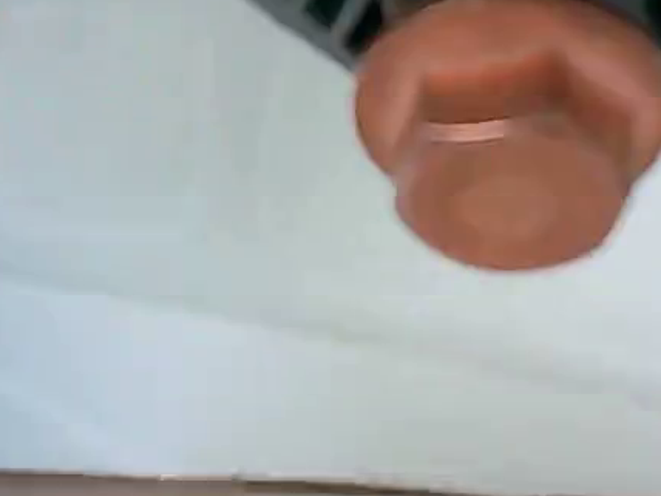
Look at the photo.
<question>Camera-to-spot at [274, 349] range?
A. 3.064 m B. 0.689 m C. 1.453 m D. 0.327 m</question>
<answer>D</answer>
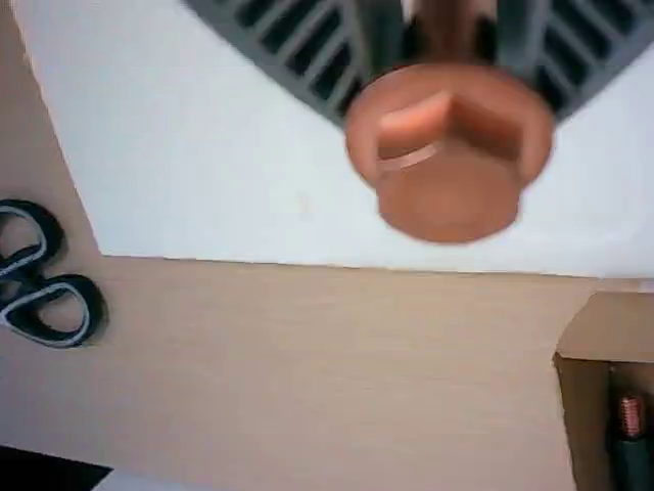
<question>Camera-to-spot at [88, 439] range?
A. 0.138 m B. 0.841 m C. 0.252 m D. 0.460 m</question>
<answer>C</answer>
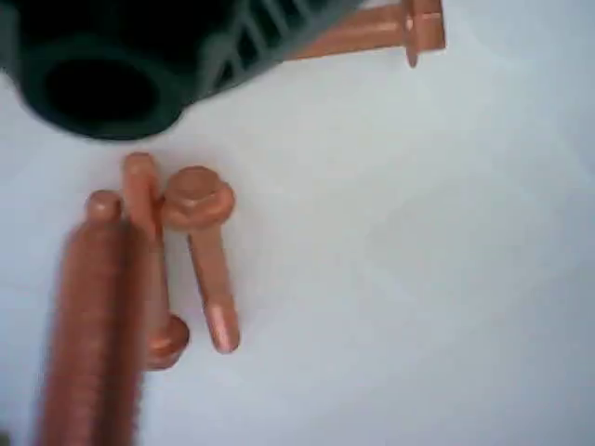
<question>Camera-to-spot at [159, 430] range?
A. 0.085 m B. 0.329 m C. 0.167 m D. 0.043 m</question>
<answer>C</answer>
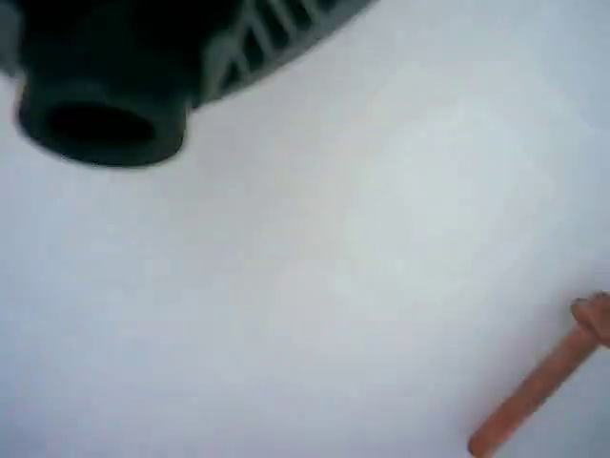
<question>Camera-to-spot at [566, 402] range?
A. 0.233 m B. 0.504 m</question>
<answer>A</answer>
